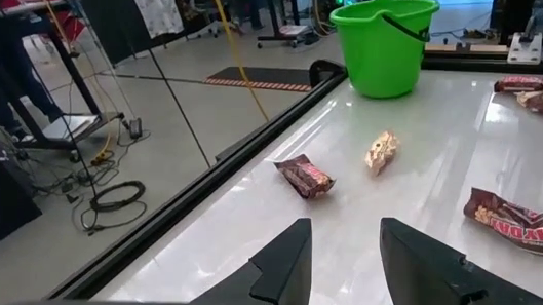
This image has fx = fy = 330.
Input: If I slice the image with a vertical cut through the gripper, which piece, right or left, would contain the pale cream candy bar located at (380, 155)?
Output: right
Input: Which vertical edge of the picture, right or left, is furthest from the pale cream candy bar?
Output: left
